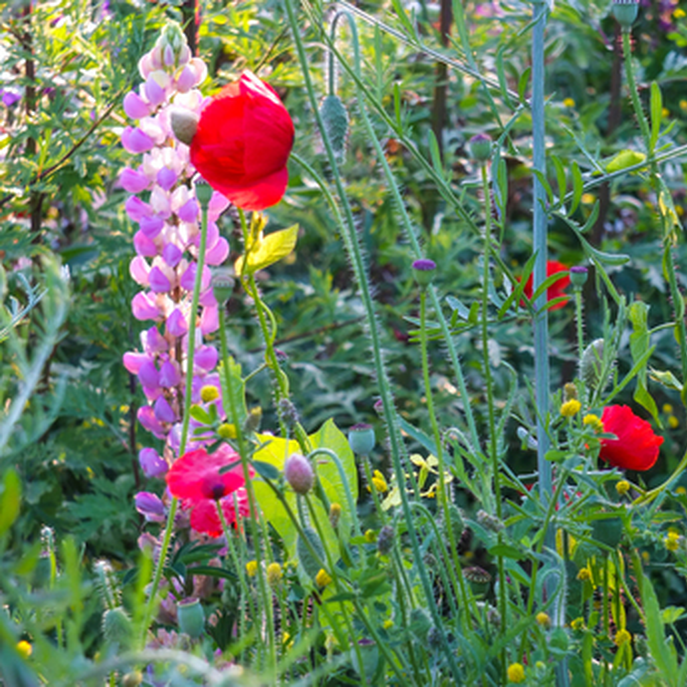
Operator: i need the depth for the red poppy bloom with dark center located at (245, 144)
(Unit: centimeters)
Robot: 64.4 centimeters
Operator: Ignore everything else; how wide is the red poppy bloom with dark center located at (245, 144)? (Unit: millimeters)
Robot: 61 millimeters
